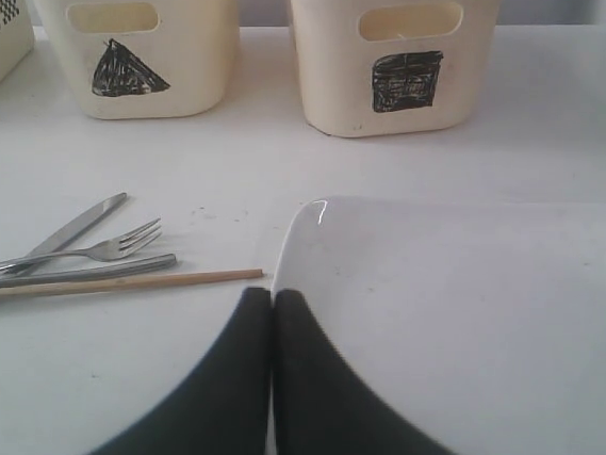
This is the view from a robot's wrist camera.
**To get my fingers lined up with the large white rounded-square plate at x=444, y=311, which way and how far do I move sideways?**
Right: 0.108 meters.

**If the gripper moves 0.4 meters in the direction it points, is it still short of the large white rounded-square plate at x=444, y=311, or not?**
No.

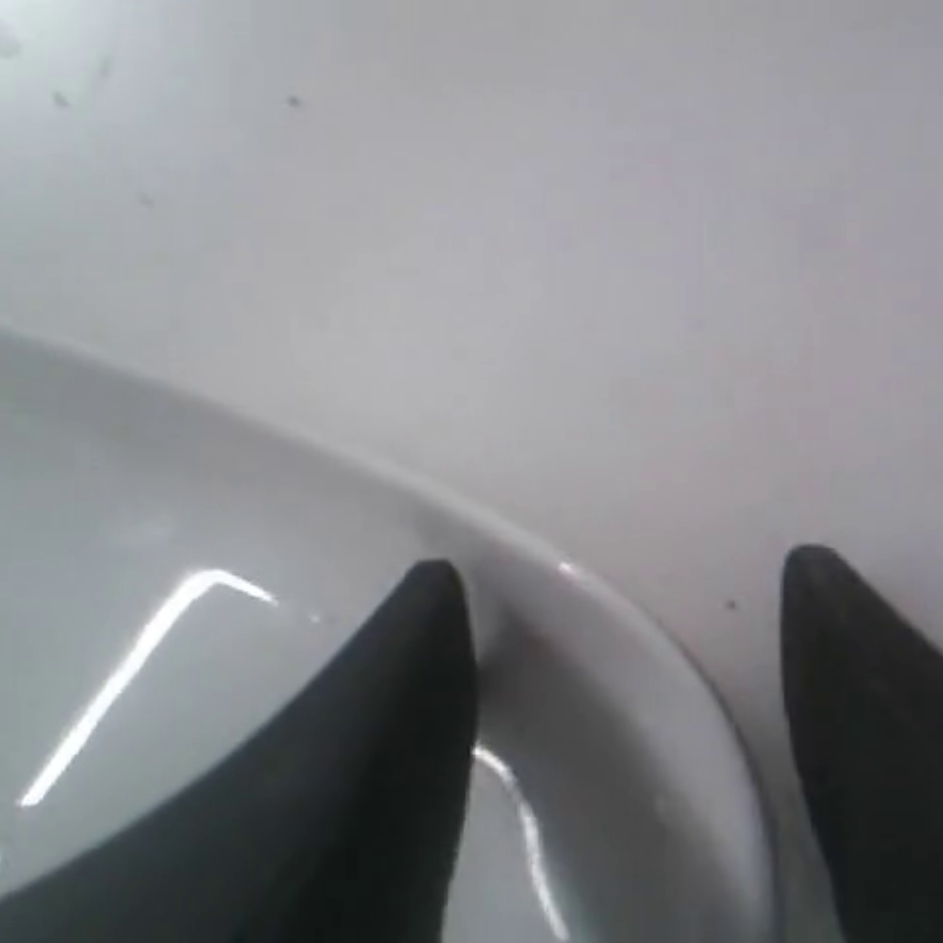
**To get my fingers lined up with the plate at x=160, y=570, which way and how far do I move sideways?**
Left: 0.064 meters.

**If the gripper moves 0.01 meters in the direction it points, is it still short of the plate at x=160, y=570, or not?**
Yes.

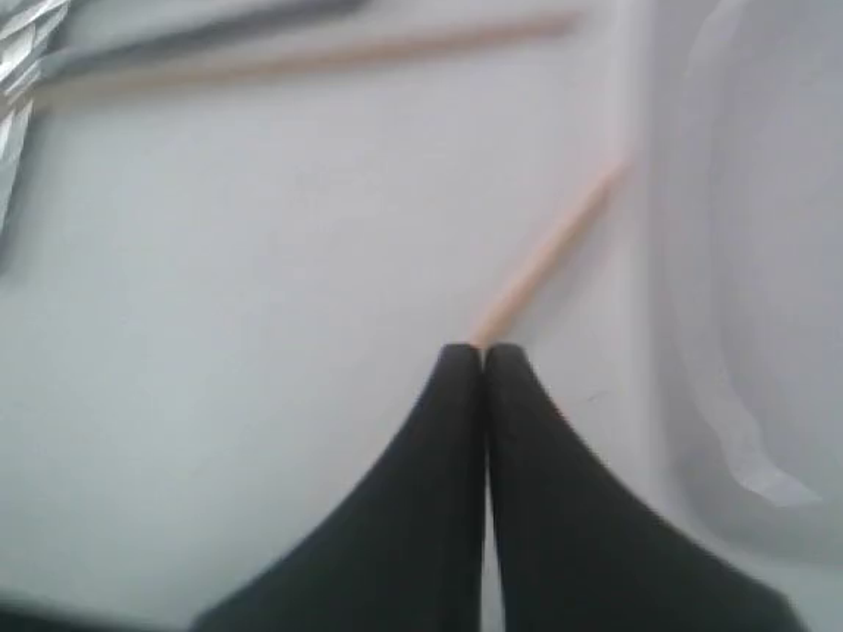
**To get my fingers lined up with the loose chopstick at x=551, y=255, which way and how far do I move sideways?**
Right: 0.031 meters.

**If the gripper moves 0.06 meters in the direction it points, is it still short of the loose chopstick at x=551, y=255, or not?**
Yes.

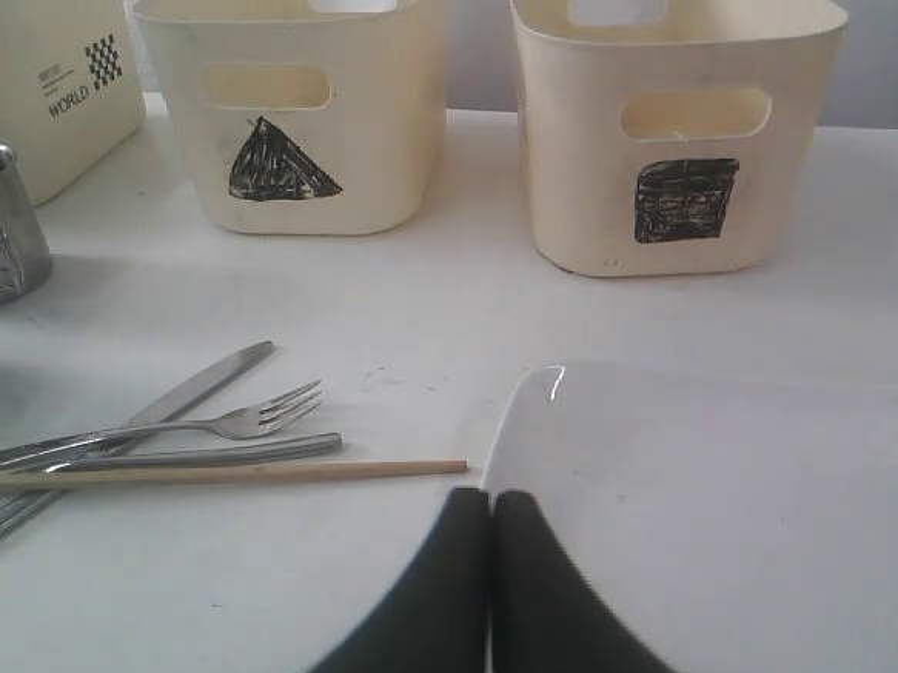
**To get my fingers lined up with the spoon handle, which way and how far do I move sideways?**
Left: 0.138 meters.

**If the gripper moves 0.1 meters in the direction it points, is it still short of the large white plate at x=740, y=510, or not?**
Yes.

